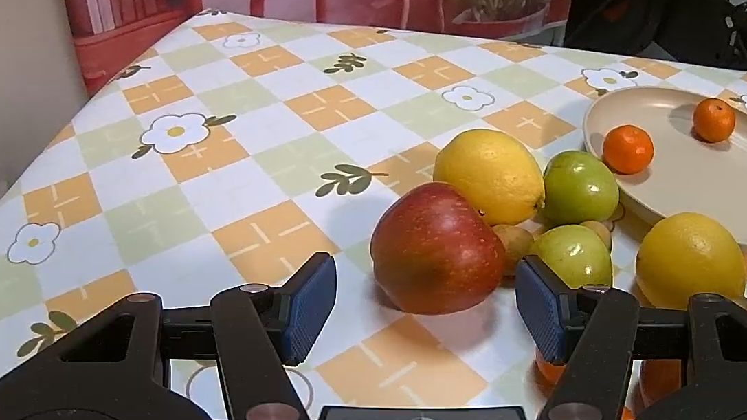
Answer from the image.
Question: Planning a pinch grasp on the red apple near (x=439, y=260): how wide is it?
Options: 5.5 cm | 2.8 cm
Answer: 5.5 cm

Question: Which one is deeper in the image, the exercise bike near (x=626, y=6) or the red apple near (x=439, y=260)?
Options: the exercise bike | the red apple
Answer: the exercise bike

